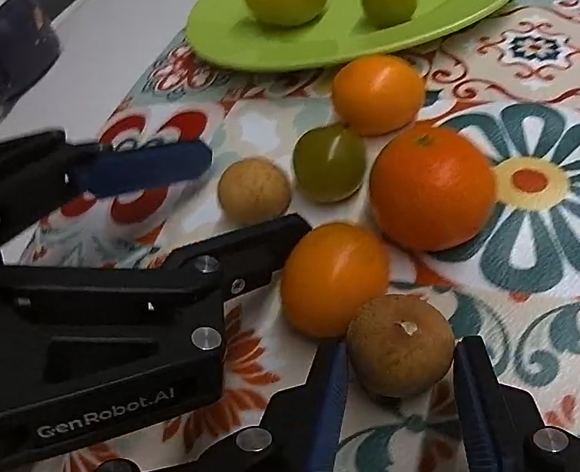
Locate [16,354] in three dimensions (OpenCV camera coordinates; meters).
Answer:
(-0.062, 0.025, 0.090)

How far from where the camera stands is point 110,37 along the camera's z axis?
1.277 feet

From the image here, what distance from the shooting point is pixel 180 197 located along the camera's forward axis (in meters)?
0.22

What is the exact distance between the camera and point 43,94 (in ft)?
1.21

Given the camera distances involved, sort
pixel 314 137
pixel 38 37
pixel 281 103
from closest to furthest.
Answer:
pixel 314 137 → pixel 281 103 → pixel 38 37

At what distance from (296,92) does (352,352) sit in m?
0.15

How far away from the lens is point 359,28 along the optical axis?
24.3 cm

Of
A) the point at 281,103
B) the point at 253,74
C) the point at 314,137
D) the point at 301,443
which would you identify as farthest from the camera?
the point at 253,74

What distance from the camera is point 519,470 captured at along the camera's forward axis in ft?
0.21

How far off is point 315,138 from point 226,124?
0.08 m

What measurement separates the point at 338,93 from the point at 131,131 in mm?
143

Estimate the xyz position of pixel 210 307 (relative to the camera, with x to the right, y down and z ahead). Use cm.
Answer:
(-2.1, 1.8, 12.1)

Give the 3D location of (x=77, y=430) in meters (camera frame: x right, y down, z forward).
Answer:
(-0.049, 0.042, 0.091)

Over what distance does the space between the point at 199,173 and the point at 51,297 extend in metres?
0.10

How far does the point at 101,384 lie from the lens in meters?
0.09

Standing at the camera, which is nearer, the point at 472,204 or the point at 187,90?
the point at 472,204

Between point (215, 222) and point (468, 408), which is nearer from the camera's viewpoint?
point (468, 408)

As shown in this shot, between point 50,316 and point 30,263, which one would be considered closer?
point 50,316

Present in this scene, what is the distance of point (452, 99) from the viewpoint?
0.20m

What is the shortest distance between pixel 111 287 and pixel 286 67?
0.14 meters

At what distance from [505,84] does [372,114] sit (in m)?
0.07

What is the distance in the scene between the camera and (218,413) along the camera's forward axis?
14.9cm

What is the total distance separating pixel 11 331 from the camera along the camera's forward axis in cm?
9.4
